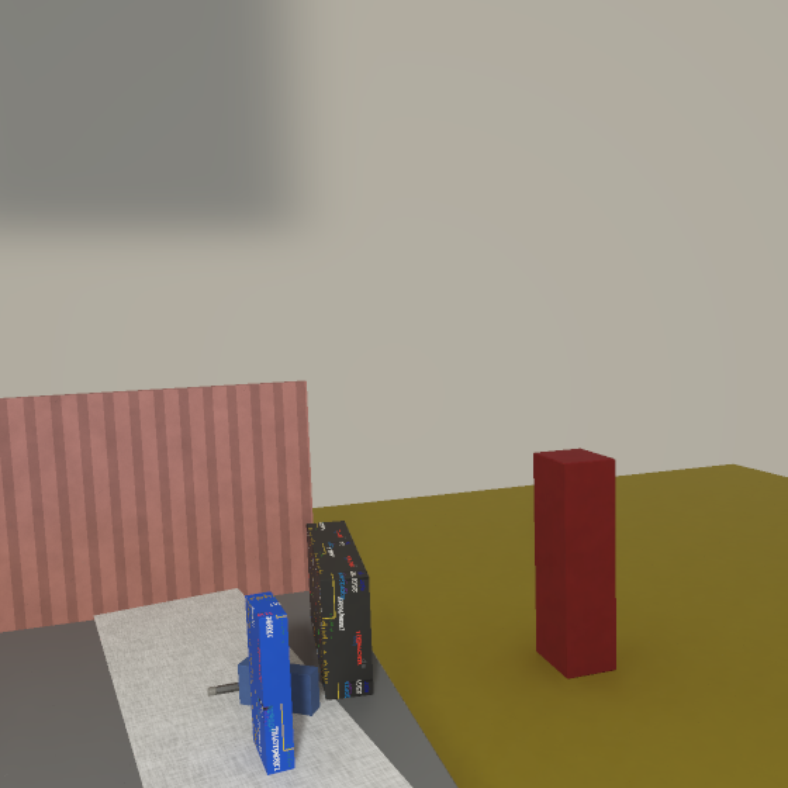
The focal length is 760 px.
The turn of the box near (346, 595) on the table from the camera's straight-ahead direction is 10°.
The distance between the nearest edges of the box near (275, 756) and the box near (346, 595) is 7.8 centimetres.
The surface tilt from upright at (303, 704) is 0°.
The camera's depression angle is 6°.
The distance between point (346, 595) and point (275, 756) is 18.2 centimetres.
